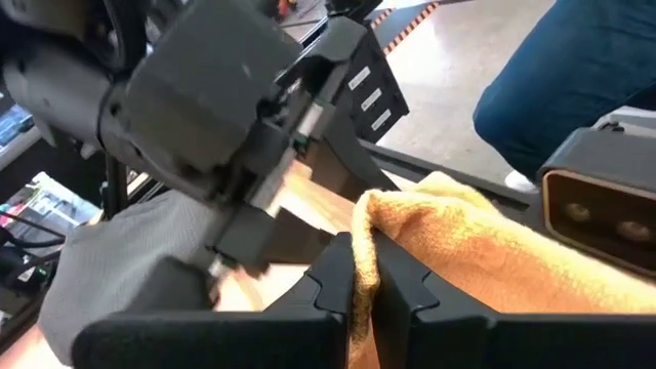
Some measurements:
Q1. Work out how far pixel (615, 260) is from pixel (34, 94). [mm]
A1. 270mm or so.

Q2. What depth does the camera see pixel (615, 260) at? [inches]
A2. The camera is 5.4in from pixel (615, 260).

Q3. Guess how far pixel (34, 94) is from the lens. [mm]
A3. Roughly 154mm from the viewpoint.

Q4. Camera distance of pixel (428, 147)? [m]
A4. Roughly 1.478m from the viewpoint.

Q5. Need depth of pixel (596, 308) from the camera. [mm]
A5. It's about 108mm away.

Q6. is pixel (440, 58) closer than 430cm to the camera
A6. Yes.

